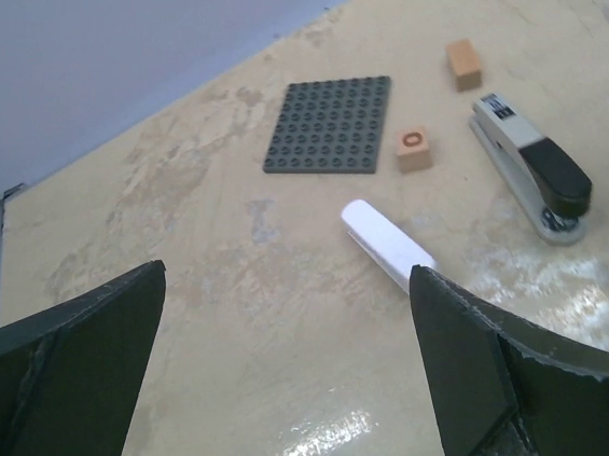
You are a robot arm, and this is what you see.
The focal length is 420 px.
Which way is the grey stapler seen at (551, 187), left or right of the gripper jaws?
right
In the approach direction, what's the distance between the fingertips and the grey stapler seen at (551, 187)?
13.1 cm
